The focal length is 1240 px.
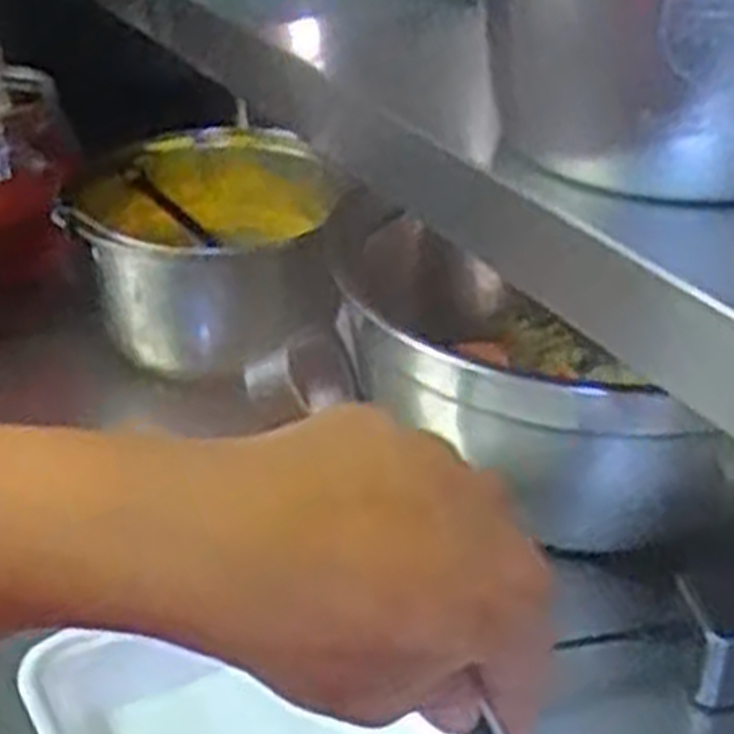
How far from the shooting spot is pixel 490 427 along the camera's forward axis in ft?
2.17

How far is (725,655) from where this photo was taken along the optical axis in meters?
0.62

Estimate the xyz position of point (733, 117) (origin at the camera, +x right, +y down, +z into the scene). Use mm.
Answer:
(118, -81, 415)

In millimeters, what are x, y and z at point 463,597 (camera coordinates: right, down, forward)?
(22, 53, 287)

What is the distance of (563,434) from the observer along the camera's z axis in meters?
0.65

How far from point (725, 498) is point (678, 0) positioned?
0.34 m

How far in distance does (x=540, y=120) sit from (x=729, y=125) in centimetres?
6.5

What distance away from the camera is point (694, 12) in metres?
0.38

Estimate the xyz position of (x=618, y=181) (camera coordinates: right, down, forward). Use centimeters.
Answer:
(8.6, -6.4, 43.9)

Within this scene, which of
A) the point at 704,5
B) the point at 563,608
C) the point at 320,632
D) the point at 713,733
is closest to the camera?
the point at 320,632

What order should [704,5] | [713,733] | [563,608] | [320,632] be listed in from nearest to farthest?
1. [320,632]
2. [704,5]
3. [713,733]
4. [563,608]

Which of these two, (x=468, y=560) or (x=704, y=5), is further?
(x=704, y=5)

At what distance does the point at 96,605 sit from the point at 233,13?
1.460 feet

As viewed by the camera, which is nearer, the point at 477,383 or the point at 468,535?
the point at 468,535

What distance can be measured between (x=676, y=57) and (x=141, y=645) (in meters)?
0.37

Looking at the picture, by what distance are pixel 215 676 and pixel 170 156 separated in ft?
1.49

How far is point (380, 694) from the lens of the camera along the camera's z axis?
30.3 cm

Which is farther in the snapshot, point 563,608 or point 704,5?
point 563,608

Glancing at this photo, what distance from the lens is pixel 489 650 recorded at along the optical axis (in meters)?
0.30

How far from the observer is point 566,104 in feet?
1.43

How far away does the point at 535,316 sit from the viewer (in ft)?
2.75

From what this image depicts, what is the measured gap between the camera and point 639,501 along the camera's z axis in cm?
67.2

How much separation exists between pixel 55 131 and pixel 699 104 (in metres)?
0.64
